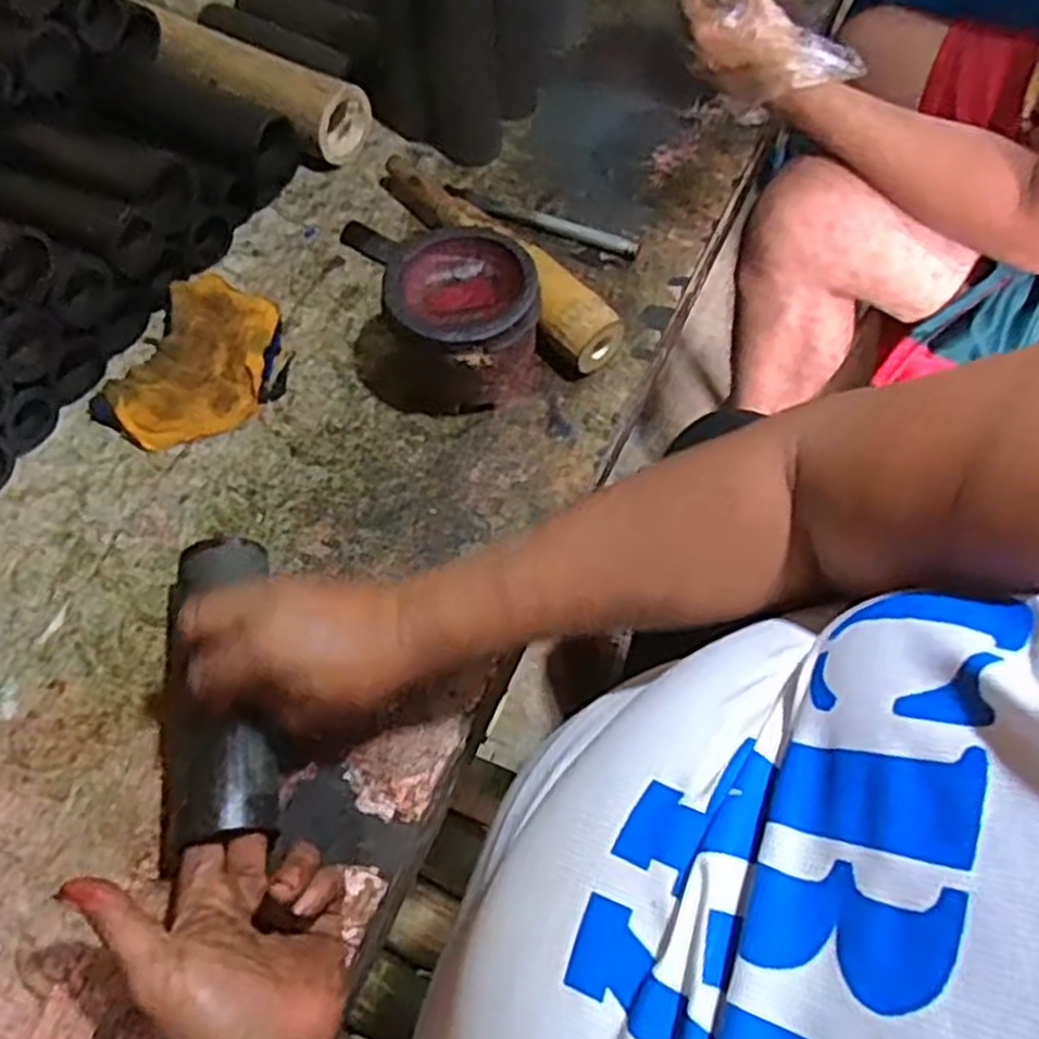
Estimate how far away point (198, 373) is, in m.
0.67
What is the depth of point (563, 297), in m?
0.69
